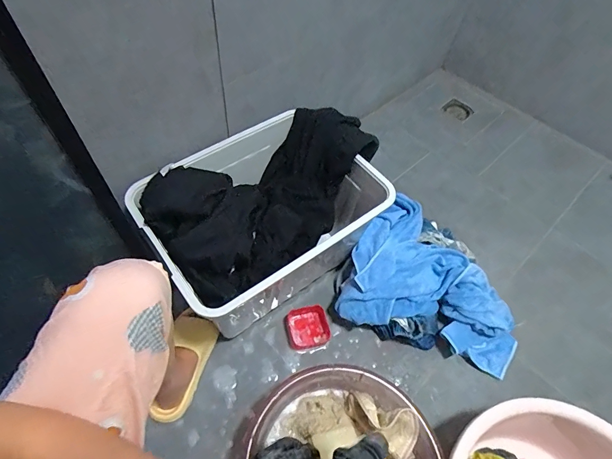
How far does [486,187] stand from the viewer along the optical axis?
1117 millimetres

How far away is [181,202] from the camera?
0.627 meters

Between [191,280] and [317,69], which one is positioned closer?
[191,280]

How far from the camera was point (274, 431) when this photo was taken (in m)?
0.694

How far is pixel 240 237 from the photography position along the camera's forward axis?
2.151 ft

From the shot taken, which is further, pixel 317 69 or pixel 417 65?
pixel 417 65

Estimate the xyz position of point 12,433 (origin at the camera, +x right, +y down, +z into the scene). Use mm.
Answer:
(-247, 171, 290)

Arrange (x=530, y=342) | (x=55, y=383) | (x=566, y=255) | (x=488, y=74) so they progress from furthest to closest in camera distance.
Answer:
(x=488, y=74) > (x=566, y=255) > (x=530, y=342) > (x=55, y=383)

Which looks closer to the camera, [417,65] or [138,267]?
[138,267]

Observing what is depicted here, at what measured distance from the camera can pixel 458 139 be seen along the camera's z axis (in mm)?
1212

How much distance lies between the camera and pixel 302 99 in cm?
95.0

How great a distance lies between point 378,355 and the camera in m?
0.837

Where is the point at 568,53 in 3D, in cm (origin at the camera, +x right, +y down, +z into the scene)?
(73.7, -49.8, 108.5)

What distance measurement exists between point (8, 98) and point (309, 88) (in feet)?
2.185

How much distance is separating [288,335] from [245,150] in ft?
1.402

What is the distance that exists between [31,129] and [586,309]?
1.180m

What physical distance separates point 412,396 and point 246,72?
0.769m

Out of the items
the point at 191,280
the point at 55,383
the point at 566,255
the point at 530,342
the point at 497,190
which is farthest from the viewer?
the point at 497,190

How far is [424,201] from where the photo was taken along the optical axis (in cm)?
108.4

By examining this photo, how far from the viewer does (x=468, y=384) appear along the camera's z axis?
0.813 meters

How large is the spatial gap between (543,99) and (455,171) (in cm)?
37.4

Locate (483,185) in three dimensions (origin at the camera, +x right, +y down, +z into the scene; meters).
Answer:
(0.522, -0.130, 1.120)

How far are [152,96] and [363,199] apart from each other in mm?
457
